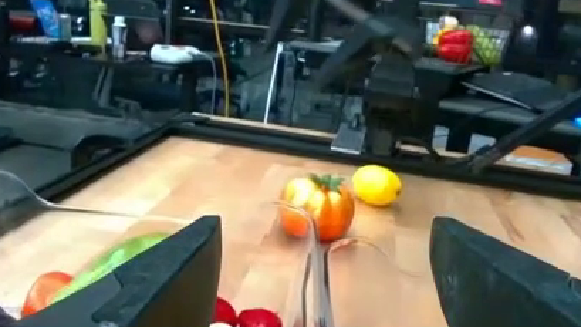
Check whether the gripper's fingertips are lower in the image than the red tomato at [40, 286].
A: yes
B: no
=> B
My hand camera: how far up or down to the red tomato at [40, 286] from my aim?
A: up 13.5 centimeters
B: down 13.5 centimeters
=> B
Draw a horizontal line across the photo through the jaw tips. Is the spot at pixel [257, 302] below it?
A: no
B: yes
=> B
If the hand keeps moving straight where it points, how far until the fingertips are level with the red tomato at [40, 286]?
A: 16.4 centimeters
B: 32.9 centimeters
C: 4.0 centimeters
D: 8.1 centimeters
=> A
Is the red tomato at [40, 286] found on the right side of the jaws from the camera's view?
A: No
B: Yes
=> A
